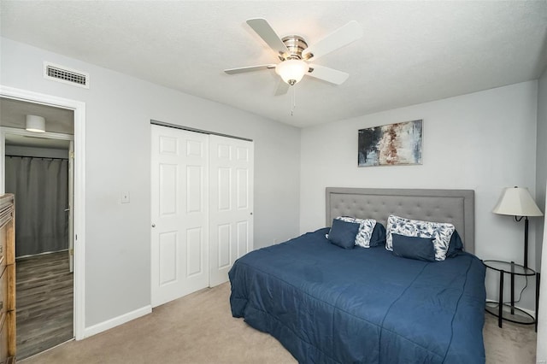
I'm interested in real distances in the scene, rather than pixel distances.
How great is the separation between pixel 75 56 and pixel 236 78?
1.38m

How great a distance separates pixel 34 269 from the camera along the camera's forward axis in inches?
143

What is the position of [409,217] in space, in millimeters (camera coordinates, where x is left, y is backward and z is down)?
(-1782, -3102, 464)

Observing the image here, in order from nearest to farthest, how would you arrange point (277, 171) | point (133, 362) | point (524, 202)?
point (133, 362), point (524, 202), point (277, 171)

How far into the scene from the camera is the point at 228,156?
3359 mm

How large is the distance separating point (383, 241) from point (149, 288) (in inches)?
111

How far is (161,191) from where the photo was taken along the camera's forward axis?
8.96 feet

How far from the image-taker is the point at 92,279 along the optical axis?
7.19 feet

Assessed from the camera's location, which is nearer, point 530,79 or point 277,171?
point 530,79

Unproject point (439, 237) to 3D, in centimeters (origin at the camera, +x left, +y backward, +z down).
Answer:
(-178, -254, 59)

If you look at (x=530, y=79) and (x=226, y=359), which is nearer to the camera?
(x=226, y=359)

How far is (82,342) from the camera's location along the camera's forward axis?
6.79 ft

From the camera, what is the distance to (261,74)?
7.74ft

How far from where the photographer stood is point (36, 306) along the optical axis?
2602mm

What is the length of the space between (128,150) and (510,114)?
4.04 meters

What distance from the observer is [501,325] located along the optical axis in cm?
227

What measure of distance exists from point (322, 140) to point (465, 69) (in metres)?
2.18

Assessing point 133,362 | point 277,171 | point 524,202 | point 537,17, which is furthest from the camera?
point 277,171

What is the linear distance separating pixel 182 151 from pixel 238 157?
0.84 metres

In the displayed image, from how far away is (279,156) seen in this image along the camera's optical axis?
13.3ft

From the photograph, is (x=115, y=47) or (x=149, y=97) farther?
(x=149, y=97)

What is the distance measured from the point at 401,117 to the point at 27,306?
16.4 feet

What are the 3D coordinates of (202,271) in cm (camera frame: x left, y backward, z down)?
(93, -311, 117)
